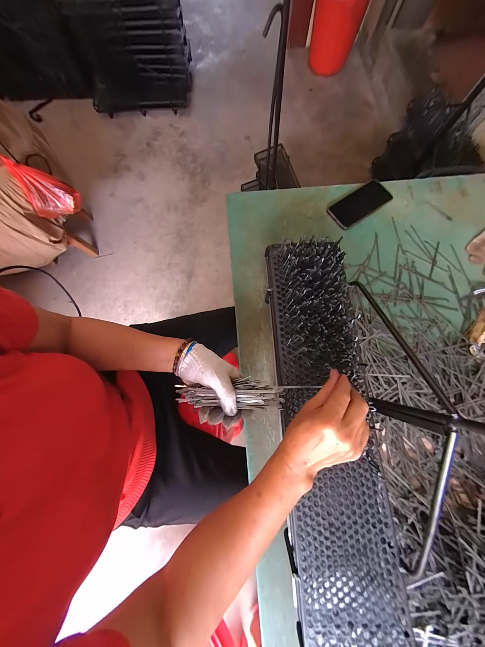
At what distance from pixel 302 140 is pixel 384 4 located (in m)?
1.015

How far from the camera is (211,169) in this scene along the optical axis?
1382mm

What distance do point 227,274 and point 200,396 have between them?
89.6cm

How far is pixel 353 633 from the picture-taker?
270 mm

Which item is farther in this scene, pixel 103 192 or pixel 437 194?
pixel 103 192

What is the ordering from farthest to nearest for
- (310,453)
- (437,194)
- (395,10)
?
(395,10)
(437,194)
(310,453)

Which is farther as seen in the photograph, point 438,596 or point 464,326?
point 464,326

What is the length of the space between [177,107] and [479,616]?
240.3 centimetres

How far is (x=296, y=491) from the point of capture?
0.780 feet

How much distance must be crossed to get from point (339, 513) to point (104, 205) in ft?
5.730

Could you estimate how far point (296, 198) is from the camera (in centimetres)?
52.2

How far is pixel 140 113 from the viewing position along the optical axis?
1505 millimetres

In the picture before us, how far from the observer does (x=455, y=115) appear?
81.7 centimetres

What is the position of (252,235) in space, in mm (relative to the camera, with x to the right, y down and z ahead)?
(25, -221, 514)

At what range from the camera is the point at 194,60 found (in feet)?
5.483

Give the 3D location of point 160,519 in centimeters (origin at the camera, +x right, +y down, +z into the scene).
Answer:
(-16.2, 39.0, 40.9)

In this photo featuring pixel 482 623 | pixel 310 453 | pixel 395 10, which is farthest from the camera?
pixel 395 10

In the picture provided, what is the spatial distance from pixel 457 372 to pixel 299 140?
163.5cm

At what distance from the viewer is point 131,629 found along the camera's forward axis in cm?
19.8

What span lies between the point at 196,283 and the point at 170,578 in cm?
107.2

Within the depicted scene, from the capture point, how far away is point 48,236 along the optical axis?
2.997ft

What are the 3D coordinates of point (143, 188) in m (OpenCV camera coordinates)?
(-0.644, -0.877, 1.334)
